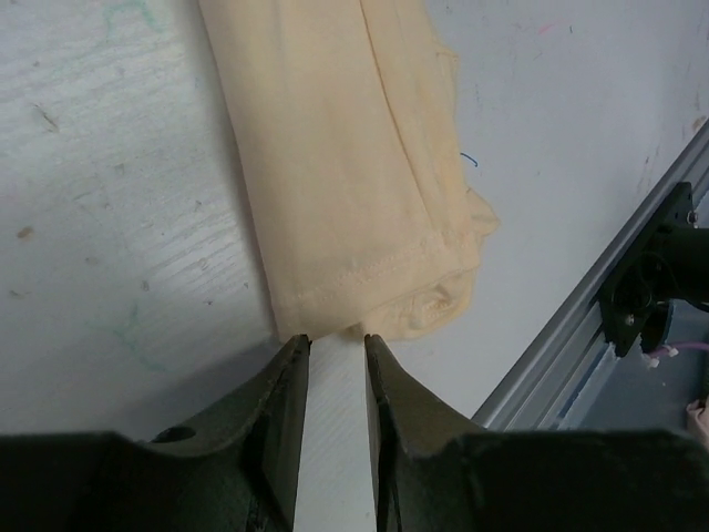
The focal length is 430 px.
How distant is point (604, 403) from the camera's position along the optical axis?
35.2cm

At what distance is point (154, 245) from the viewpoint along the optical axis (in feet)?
0.421

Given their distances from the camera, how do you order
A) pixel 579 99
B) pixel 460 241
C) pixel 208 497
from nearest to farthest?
1. pixel 208 497
2. pixel 460 241
3. pixel 579 99

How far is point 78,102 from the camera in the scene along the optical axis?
113mm

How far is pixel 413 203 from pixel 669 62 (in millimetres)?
377

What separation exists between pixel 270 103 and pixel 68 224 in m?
0.067

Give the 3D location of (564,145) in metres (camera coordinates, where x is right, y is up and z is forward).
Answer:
(0.132, 0.081, 0.280)

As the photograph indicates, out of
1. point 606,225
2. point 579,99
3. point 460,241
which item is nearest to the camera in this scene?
point 460,241

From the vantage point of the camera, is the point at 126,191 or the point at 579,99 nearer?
the point at 126,191

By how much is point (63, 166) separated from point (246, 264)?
5.8cm

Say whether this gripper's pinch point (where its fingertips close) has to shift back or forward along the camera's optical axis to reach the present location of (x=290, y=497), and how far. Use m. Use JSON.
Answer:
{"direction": "back", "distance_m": 0.040}

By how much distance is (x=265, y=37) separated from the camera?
0.424 ft

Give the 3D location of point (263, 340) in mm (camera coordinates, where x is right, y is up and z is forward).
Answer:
(-35, -26, 155)

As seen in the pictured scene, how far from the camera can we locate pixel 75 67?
112 millimetres

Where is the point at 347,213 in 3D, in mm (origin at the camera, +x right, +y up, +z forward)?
(-5, 20, 152)

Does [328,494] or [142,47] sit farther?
[328,494]

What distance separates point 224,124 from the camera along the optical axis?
0.453 ft

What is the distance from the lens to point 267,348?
6.15 inches

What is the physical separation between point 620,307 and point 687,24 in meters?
0.289

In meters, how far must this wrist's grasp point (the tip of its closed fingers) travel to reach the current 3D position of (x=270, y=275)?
0.032

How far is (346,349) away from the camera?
180 millimetres

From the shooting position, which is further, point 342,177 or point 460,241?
point 460,241

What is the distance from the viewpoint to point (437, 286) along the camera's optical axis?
18.6 cm

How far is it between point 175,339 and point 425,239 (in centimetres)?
9.6

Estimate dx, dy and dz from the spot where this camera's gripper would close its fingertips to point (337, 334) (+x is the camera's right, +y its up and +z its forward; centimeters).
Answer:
(-0.2, -0.2, 2.8)

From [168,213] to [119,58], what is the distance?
4.4 centimetres

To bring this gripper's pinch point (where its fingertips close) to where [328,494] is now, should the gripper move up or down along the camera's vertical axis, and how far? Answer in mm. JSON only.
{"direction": "down", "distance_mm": 71}
